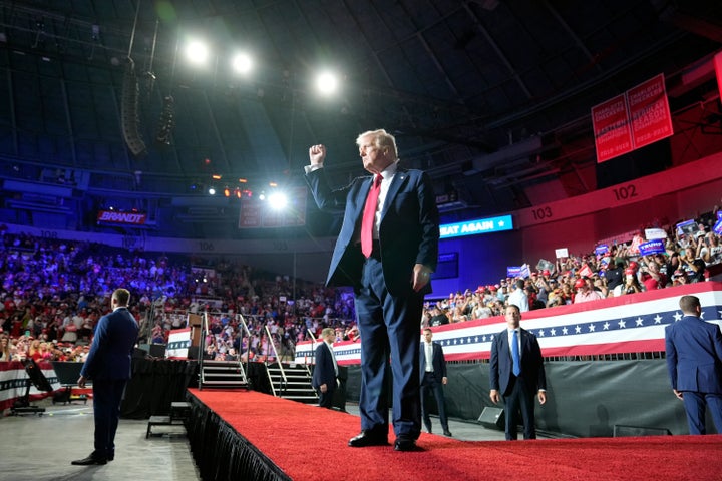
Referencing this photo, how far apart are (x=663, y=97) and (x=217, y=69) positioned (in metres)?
13.0

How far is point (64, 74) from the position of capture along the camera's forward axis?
27000 millimetres

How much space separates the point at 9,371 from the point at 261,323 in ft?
41.5

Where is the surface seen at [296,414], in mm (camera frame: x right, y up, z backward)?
(-576, -1548, -4449)

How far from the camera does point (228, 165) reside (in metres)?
31.2

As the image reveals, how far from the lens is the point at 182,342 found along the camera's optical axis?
1484 centimetres

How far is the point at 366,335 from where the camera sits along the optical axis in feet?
9.14

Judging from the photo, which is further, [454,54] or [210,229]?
[210,229]

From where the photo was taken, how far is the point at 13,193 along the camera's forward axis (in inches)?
1153

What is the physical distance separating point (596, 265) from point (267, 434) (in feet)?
39.4

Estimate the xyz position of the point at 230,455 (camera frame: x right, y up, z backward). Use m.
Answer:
(-0.89, -1.46, -3.39)

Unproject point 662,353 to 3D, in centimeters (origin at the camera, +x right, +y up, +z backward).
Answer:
(360, -135, -598)

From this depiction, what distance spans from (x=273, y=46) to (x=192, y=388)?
58.9ft

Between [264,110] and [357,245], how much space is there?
26332mm

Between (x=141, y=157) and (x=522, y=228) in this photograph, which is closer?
(x=141, y=157)

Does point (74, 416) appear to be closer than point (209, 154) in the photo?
Yes

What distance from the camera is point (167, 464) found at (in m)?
5.80

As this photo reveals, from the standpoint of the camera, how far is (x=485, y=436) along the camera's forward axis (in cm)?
773

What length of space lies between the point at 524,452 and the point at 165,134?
17761 millimetres

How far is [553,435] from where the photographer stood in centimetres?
747

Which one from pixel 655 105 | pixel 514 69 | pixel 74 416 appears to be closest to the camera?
pixel 74 416

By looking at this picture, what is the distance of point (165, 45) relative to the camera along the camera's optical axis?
16188mm

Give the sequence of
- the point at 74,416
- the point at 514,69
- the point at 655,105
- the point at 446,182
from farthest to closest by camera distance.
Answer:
the point at 446,182 > the point at 514,69 > the point at 655,105 > the point at 74,416
